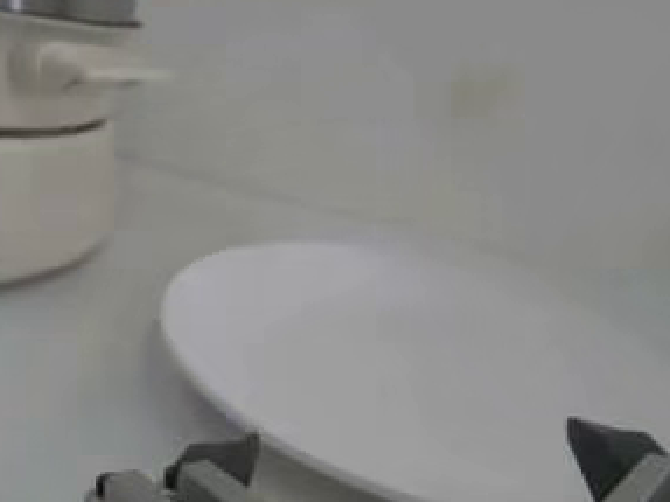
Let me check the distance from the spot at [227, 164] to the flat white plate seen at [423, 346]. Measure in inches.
14.4
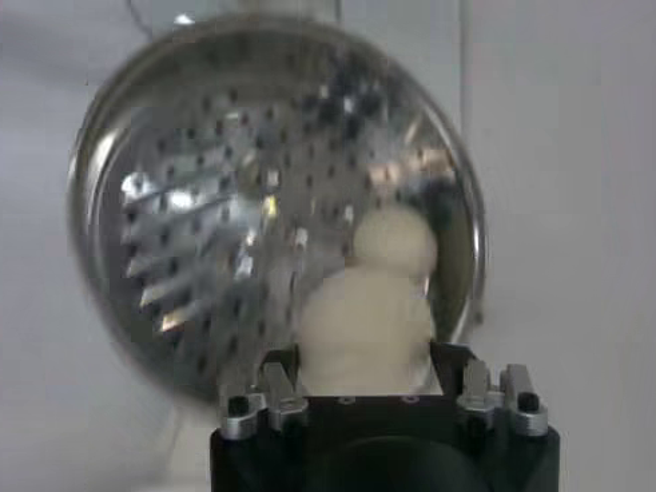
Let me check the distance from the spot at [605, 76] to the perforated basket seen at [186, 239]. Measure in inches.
24.3
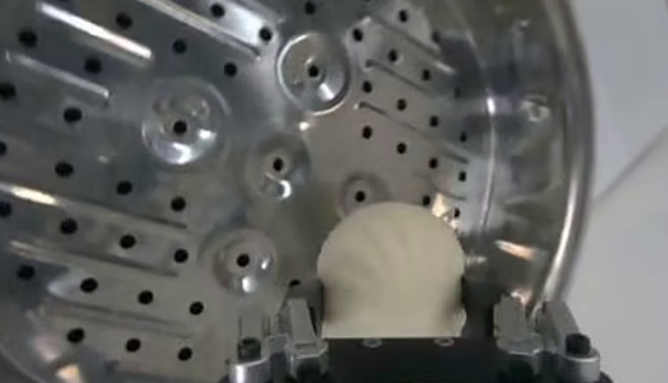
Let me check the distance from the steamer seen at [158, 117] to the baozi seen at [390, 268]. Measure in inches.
5.0
